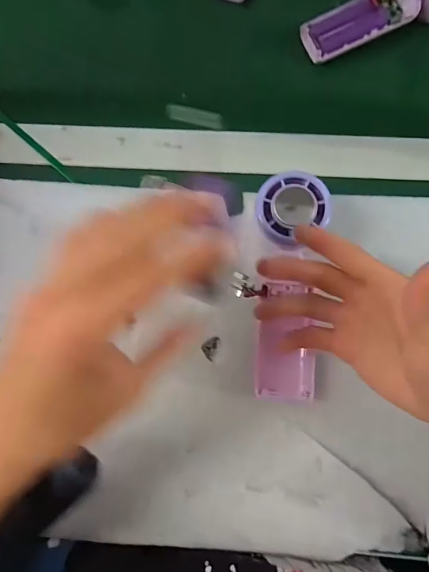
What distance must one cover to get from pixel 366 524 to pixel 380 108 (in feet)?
1.481

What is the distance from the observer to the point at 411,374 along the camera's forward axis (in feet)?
0.748

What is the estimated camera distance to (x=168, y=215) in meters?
0.185

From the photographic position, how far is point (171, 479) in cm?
31.1

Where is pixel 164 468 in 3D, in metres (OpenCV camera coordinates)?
(-0.038, 0.138, 0.313)

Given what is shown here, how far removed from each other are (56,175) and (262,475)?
31.3 centimetres

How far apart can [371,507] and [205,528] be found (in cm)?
12.2

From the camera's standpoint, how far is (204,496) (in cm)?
30.8

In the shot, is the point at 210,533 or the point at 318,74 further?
the point at 318,74

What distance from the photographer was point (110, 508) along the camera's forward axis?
0.306m

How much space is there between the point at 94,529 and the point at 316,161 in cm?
37.4

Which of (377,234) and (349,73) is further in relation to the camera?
(349,73)

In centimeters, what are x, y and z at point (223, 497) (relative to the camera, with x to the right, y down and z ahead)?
(0.7, 15.8, 30.5)

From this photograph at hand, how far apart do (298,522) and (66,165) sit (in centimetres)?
35.8

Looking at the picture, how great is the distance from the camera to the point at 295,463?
0.299 meters

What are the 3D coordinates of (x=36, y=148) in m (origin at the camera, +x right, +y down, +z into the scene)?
(-0.170, -0.132, 0.390)

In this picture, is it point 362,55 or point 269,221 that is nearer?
point 269,221

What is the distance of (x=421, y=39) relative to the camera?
0.419 m

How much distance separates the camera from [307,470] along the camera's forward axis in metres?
0.298

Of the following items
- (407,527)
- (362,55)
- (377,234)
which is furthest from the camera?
(362,55)

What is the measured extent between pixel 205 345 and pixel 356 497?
15.8 cm

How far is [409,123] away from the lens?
0.499m

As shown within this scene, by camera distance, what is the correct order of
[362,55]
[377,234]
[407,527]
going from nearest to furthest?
[407,527] < [377,234] < [362,55]
